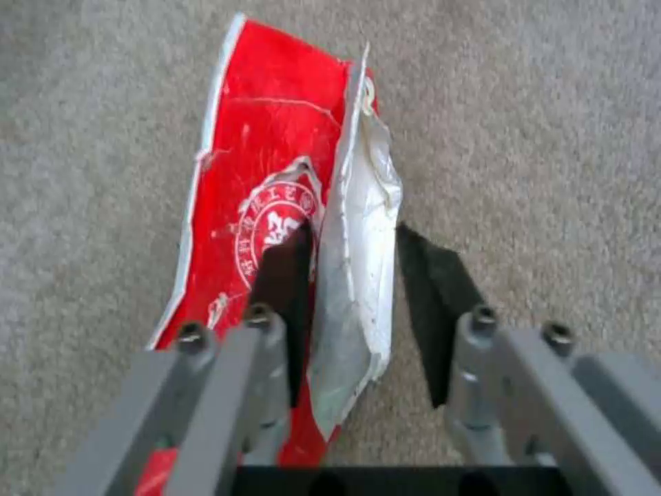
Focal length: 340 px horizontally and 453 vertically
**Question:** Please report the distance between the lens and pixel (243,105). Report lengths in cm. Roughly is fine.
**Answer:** approximately 15 centimetres

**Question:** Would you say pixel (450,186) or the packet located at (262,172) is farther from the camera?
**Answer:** pixel (450,186)

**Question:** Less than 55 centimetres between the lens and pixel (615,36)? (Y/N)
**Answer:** Y

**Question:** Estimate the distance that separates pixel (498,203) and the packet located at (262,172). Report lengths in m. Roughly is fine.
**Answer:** approximately 0.13 metres

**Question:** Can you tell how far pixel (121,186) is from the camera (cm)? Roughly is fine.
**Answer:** approximately 16 centimetres

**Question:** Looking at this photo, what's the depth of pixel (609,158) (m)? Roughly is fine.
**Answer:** approximately 0.20 metres

